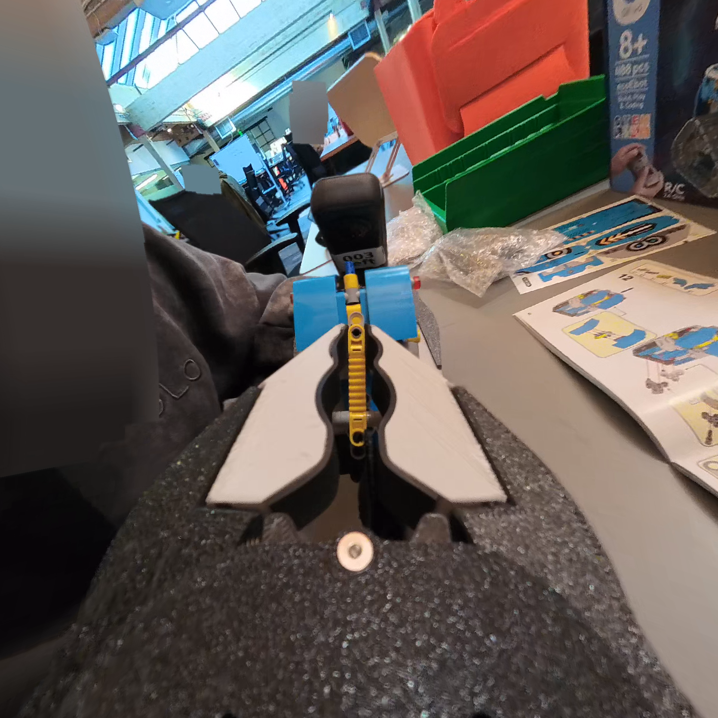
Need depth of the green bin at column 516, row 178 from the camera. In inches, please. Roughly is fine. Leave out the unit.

16

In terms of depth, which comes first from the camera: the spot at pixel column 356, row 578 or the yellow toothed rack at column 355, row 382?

spot at pixel column 356, row 578

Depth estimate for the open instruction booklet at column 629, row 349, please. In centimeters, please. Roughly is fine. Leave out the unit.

23

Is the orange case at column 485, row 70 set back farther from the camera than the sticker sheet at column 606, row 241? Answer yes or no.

yes

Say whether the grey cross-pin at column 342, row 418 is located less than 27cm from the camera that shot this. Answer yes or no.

yes

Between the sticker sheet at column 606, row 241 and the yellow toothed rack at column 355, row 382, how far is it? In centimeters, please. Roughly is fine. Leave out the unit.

38

